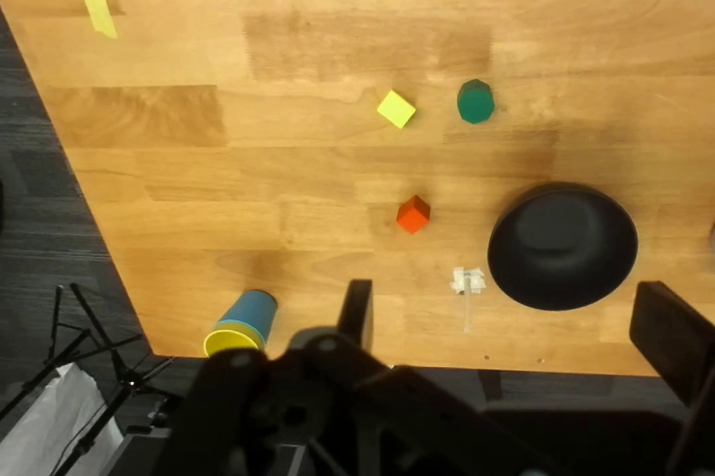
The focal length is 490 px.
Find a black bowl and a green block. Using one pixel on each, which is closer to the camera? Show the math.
Black bowl: at (562, 250), depth ≈ 63.9 cm
Green block: at (476, 106), depth ≈ 51.1 cm
Depths: 51.1 < 63.9
Closer: green block
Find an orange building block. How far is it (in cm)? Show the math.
Location: (415, 210)
Opposite edges: (401, 226), (425, 203)
Size in the image = √((425 − 401)² + (226 − 203)²) = 33 px
Physical size ≈ 4.2 cm
Distance = focal length × physical size ÷ size in the image = 490 × 4.2 ÷ 33 = 62.4 cm
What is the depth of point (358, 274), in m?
0.695
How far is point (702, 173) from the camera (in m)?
0.569
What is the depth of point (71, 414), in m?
1.896
